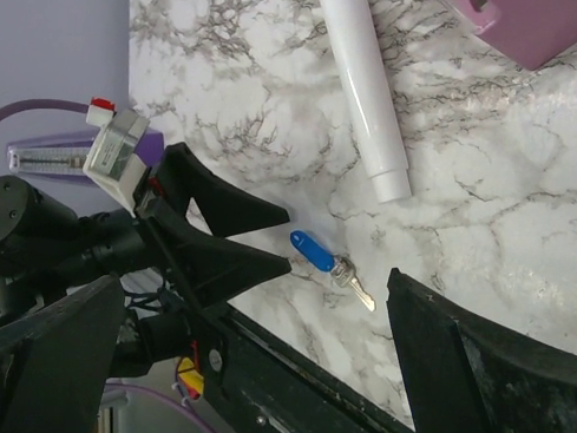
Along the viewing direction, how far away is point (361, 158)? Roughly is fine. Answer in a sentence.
Seen from the camera, point (361, 158) lies at a depth of 14 in.

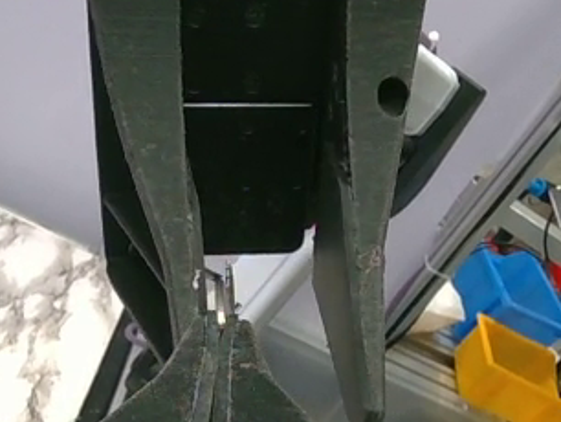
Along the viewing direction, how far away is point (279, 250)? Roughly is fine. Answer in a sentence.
Seen from the camera, point (279, 250) lies at a depth of 9 in.

